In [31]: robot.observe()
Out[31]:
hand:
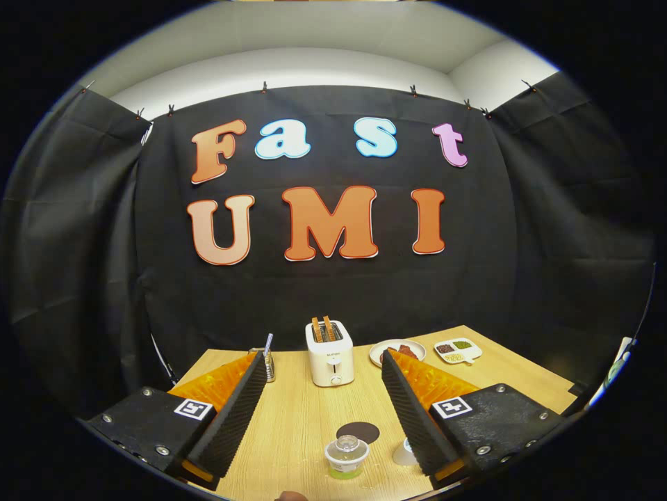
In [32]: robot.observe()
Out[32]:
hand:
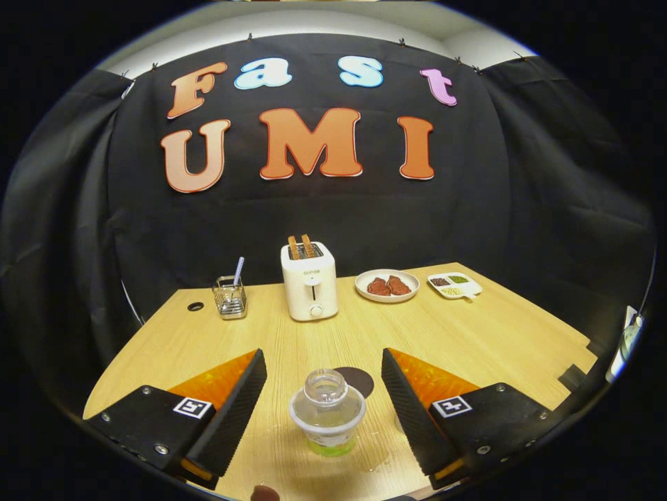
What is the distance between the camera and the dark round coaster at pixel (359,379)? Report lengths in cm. 30.4
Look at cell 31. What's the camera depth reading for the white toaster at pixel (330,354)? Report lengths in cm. 48.7
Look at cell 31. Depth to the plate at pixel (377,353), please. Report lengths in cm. 65.2
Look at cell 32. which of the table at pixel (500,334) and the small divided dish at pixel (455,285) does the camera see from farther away small divided dish
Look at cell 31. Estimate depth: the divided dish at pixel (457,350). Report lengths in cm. 59.7
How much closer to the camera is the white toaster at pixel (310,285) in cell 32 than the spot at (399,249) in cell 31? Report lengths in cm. 38.5
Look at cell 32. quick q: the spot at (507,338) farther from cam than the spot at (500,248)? no
